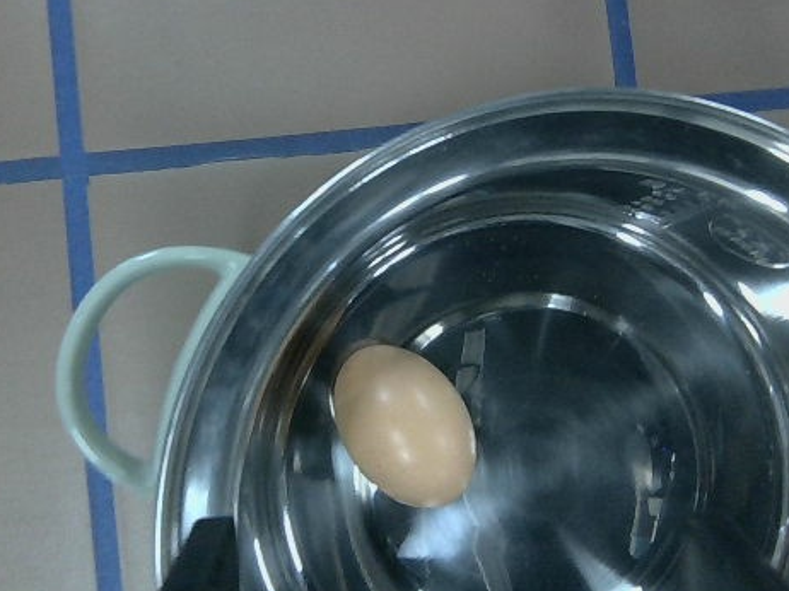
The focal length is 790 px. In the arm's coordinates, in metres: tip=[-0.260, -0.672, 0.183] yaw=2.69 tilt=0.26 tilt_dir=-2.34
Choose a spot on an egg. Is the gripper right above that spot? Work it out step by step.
Egg: pixel (402, 415)
Where the gripper would land: (407, 466)
Offset right in the image ≈ -0.002 m
Offset up in the image ≈ 0.018 m
Image right, in the arm's axes = (cos(yaw), sin(yaw)) = (cos(2.69), sin(2.69)) = (-0.900, 0.436)
Image up, in the arm's axes = (-sin(yaw), cos(yaw)) = (-0.436, -0.900)
Move = offset right × image right + offset up × image up = -0.002 × (-0.900, 0.436) + 0.018 × (-0.436, -0.900) = (-0.006, -0.017) m
Target = tip + move = (-0.260, -0.672) + (-0.006, -0.017) = (-0.266, -0.689) m
Length of the move = √((-0.006)² + (-0.017)²) = 0.018 m
Lined up (within 0.02 m)? 0.018 < 0.02, so yes
